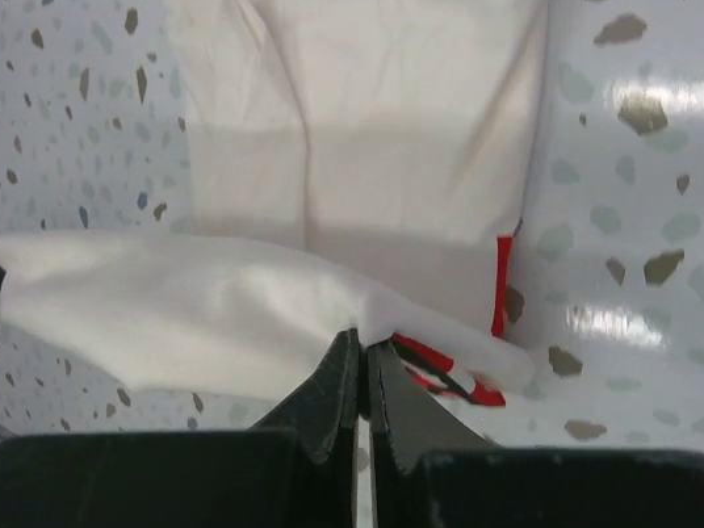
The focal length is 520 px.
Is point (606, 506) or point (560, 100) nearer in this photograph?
point (606, 506)

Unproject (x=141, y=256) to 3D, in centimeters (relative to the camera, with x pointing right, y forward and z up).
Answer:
(-8.9, 22.2, 0.3)

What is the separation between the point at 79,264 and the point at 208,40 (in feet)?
0.612

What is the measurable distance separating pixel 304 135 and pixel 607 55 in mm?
171

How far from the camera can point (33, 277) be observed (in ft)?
0.821

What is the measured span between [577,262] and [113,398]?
0.458 metres

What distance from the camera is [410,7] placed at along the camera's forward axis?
27.0 centimetres

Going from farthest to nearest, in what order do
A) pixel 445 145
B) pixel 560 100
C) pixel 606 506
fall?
pixel 445 145, pixel 560 100, pixel 606 506

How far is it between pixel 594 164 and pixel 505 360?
0.103 m

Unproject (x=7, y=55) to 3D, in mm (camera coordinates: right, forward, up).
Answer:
(-321, 491, 194)

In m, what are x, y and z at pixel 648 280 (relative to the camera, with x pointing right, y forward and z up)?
(0.141, 0.239, -0.008)

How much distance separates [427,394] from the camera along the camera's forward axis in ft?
0.295

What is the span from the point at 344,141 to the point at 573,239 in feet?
0.458

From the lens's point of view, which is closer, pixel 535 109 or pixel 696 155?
pixel 696 155

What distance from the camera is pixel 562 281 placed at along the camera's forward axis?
0.261 m

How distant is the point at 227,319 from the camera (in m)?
0.188

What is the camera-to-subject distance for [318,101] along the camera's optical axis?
31.1cm

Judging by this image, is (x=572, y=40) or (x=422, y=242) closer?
(x=572, y=40)

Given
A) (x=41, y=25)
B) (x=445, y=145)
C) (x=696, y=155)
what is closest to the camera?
(x=696, y=155)

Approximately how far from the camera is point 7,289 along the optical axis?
0.255 m

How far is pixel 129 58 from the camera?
40.2 cm

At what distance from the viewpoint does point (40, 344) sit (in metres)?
0.574

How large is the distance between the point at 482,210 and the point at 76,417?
0.513 metres
